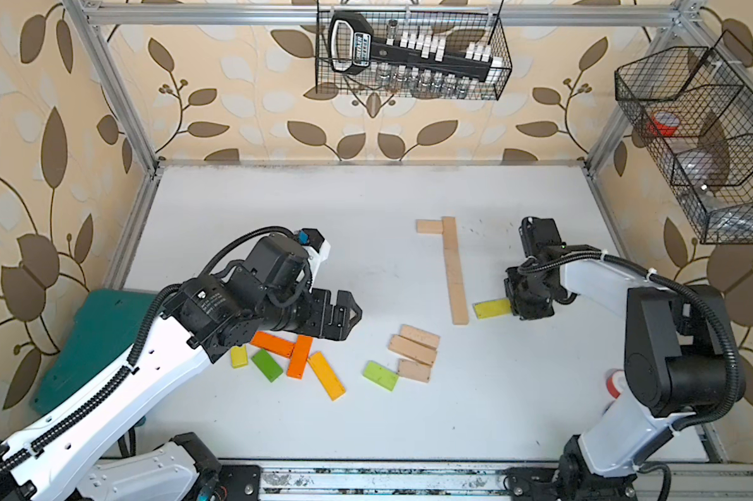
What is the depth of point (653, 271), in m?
0.546
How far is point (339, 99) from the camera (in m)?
1.110
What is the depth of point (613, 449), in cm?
59.3
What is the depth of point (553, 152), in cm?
123.7
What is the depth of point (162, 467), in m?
0.596
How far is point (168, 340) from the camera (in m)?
0.469
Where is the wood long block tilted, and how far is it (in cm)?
(450, 243), 106.3 cm
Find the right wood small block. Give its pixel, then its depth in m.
(424, 227), 1.092 m
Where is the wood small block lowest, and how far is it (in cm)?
(409, 369), 87.8 cm
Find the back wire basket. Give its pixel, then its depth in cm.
(402, 44), 84.7 cm
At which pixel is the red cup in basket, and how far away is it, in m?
(665, 123), 0.819 m
